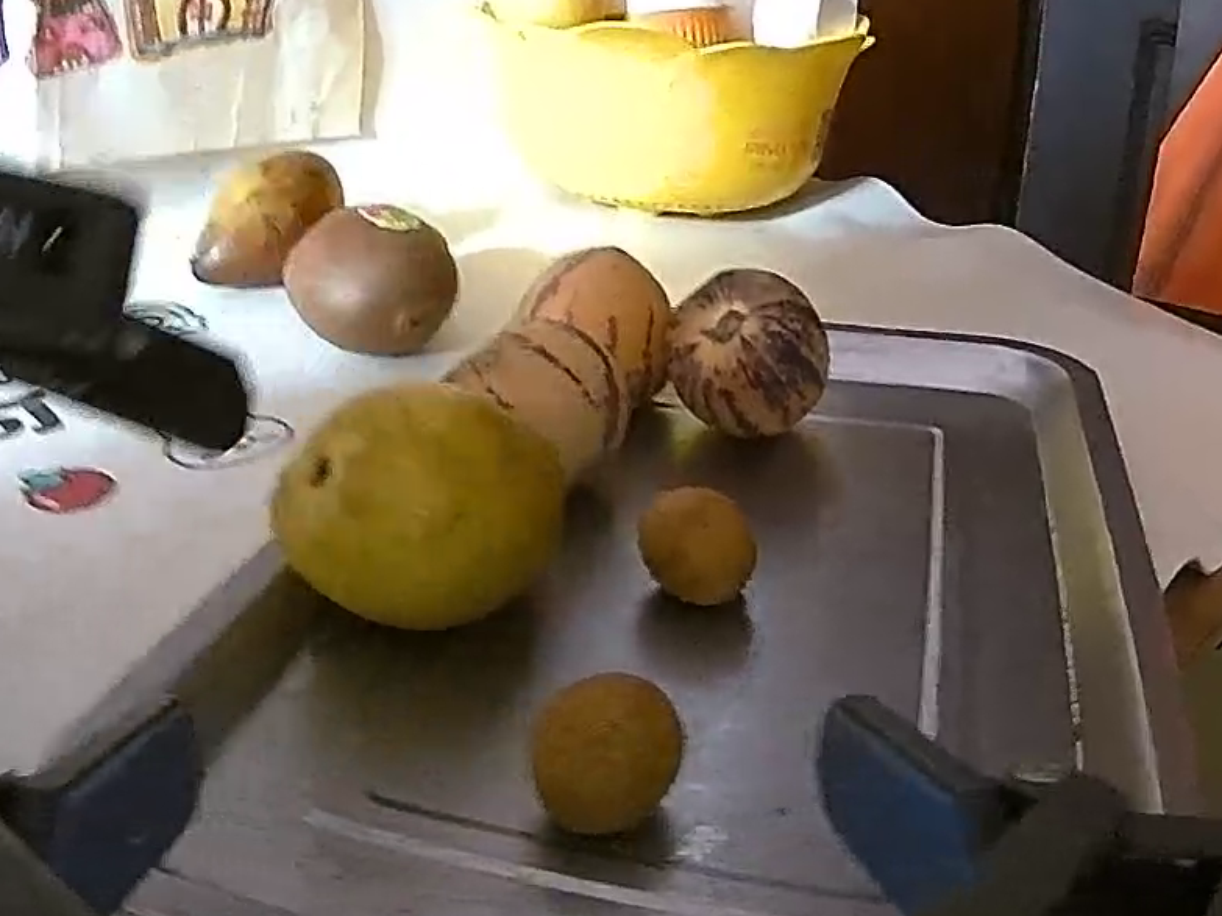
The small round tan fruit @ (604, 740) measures 2.6 cm across.
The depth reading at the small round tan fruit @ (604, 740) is 19.4 cm.
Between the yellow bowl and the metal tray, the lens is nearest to the metal tray.
